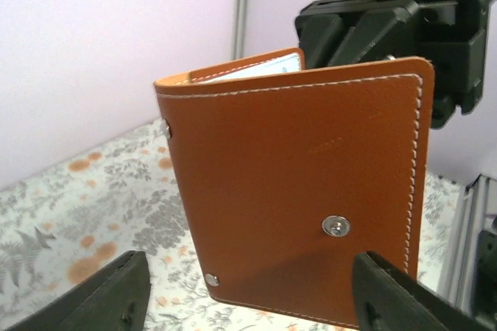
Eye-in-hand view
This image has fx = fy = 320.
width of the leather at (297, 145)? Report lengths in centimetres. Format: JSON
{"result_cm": 8.2}
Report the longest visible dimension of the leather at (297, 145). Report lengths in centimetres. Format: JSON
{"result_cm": 11.7}
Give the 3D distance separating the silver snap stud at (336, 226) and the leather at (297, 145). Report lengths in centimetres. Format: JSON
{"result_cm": 3.3}
